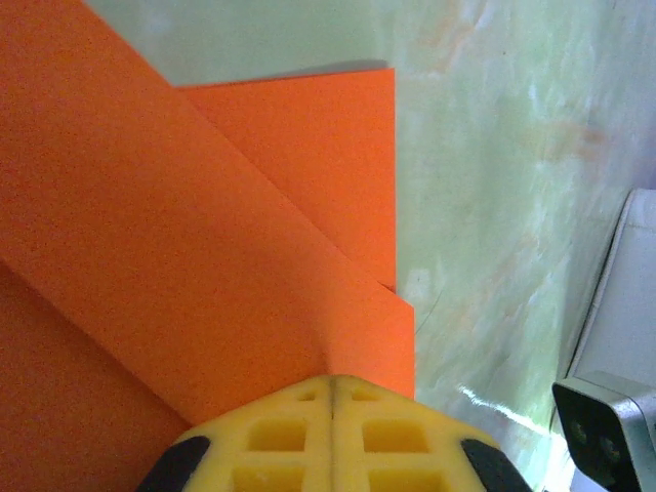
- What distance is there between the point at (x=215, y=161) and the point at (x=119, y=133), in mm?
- distance from the point at (x=215, y=161) to the point at (x=119, y=133) is roughly 14 mm
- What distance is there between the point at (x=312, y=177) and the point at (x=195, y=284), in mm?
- distance from the point at (x=312, y=177) to the point at (x=195, y=284) is roughly 29 mm
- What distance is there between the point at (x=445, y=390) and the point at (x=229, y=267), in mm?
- distance from the point at (x=445, y=390) to the point at (x=229, y=267) is roughly 115 mm
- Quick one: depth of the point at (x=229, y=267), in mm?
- From the viewpoint of this photo, the point at (x=229, y=267) is 69 mm away.
